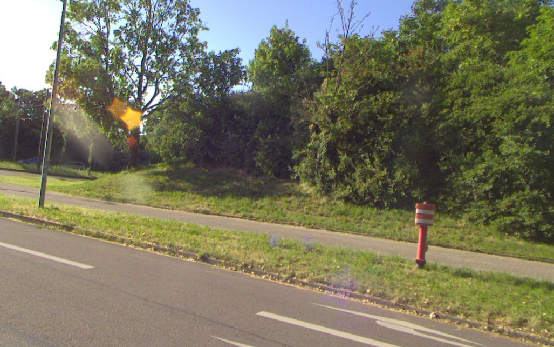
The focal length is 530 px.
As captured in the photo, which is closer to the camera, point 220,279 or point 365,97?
point 220,279

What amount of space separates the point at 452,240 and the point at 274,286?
8643mm

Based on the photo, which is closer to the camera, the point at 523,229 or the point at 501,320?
the point at 501,320

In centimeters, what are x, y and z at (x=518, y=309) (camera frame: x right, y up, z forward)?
(359, -199, 858)

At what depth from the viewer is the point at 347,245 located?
13939mm

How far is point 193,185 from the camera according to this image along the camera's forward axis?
76.7 ft

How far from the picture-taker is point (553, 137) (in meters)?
17.0

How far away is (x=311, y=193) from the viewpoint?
20.7 meters

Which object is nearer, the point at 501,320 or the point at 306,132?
the point at 501,320

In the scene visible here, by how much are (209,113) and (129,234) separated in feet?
49.7

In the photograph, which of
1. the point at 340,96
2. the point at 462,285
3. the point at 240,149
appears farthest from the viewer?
the point at 240,149

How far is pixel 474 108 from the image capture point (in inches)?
742

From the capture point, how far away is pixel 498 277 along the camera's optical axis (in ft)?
35.0

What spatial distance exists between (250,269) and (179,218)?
23.0 ft

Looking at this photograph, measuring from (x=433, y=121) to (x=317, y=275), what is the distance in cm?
1156

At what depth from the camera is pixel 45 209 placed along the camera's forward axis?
14.3 m

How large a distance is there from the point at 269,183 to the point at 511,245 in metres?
9.68

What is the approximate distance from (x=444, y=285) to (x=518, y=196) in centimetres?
788

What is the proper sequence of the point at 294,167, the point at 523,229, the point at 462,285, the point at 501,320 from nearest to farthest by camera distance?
the point at 501,320
the point at 462,285
the point at 523,229
the point at 294,167

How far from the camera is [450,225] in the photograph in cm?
1753

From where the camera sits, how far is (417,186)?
1942cm

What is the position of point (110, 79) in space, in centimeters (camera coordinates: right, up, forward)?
(-830, 453, 2582)

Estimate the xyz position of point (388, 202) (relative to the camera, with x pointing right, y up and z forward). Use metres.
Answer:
(3.75, -0.99, 19.04)
